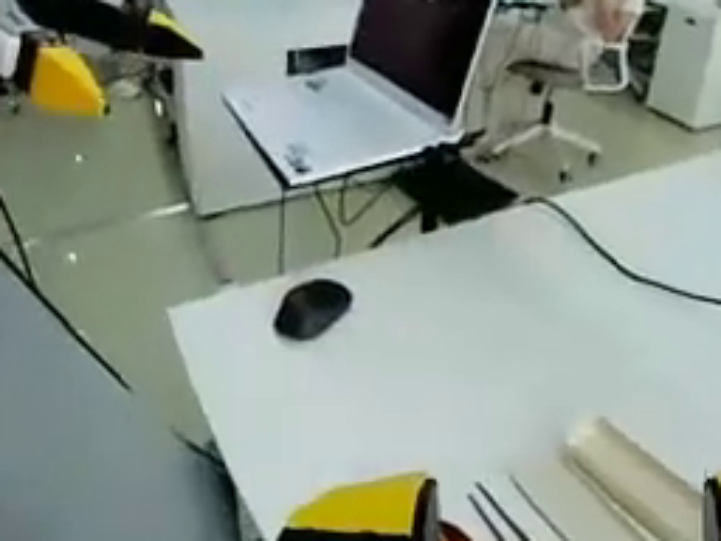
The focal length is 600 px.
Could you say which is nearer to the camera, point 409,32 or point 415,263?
point 415,263

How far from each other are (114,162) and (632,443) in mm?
2930

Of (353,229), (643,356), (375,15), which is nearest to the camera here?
(643,356)

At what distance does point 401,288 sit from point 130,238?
1.897 meters

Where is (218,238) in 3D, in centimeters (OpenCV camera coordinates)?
(-57.3, -11.6, 232.7)

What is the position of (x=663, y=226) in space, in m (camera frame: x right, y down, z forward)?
(0.472, -0.066, 0.846)

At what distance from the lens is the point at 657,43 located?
3525 millimetres

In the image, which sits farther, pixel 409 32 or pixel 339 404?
pixel 409 32

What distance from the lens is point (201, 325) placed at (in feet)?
2.212

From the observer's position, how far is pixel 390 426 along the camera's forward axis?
1.820 feet

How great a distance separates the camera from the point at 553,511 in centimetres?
46.2

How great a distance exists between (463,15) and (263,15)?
5.433 ft

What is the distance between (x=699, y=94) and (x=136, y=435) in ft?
12.709

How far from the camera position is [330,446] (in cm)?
53.7

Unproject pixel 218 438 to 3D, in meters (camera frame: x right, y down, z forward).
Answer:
(-0.143, 0.156, 0.544)

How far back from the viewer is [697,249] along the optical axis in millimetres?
791

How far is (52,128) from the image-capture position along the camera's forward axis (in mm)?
3280

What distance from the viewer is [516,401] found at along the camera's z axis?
22.56 inches

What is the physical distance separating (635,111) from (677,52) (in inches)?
20.40

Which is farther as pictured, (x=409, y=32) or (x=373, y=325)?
(x=409, y=32)

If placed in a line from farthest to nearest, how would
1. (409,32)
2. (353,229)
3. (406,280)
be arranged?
(353,229) > (409,32) > (406,280)

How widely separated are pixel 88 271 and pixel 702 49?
11.980 ft

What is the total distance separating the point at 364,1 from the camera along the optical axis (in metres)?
1.000
